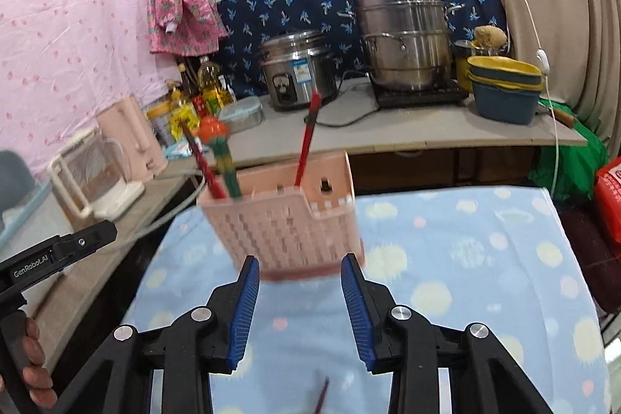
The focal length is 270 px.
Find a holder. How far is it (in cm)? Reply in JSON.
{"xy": [299, 233], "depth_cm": 31.6}
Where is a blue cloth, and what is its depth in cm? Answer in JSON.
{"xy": [462, 255], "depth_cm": 31.0}
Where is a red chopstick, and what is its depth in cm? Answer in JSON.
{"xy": [315, 101], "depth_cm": 28.2}
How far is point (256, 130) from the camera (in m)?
0.82
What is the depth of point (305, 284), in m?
0.35
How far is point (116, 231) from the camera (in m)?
0.18
